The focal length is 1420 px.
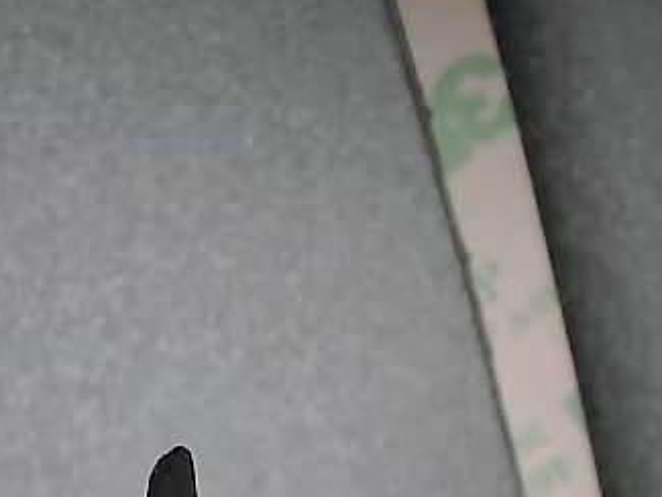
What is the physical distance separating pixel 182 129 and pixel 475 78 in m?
0.05

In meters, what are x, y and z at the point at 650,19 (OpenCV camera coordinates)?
(0.050, -0.037, 0.215)

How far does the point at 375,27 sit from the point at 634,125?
1.76 inches

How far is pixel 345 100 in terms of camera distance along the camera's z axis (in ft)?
0.71

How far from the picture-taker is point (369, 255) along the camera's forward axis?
0.743 feet

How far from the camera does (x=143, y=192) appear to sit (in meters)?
0.22

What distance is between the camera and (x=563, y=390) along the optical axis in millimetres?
202

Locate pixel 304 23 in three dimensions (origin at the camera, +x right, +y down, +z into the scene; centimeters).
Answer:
(-0.4, -3.4, 21.1)

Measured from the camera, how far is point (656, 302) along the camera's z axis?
0.23m

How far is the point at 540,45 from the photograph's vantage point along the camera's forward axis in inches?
8.47

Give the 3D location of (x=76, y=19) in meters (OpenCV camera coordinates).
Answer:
(-0.039, -0.035, 0.208)

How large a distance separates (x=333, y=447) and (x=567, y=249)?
52 millimetres

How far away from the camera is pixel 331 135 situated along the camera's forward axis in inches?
8.60

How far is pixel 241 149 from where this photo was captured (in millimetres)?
218

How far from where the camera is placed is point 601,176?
224 millimetres

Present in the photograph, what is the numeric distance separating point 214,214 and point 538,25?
0.06m

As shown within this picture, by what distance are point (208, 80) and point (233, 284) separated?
3.4cm
